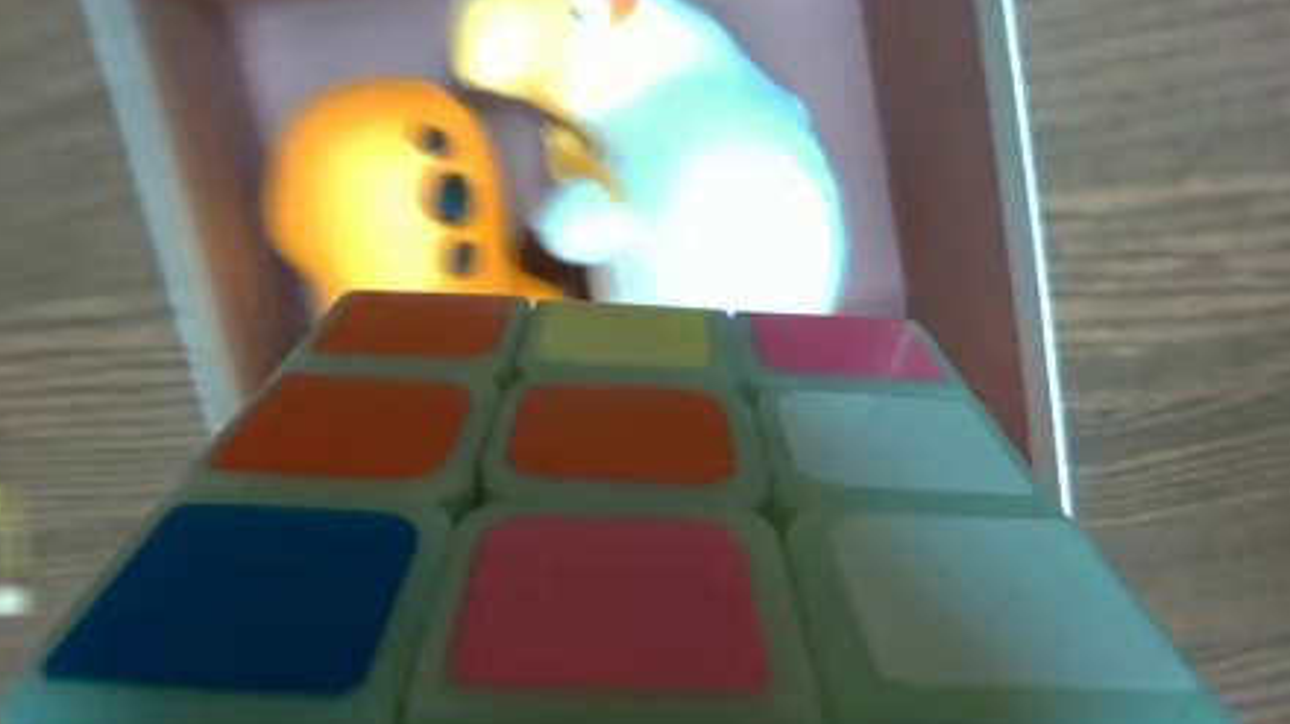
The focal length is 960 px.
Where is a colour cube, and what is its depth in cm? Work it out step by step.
Pixel: (605, 631)
Edges: (77, 611), (1144, 611)
Size in the image = 1144 - 77 = 1067 px
Actual size: about 7.0 cm
Distance = focal length * actual size / size in the image = 960 * 7.0 / 1067 = 6.3 cm
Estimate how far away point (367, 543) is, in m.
0.067
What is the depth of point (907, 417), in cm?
8.7
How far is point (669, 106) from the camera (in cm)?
24.1
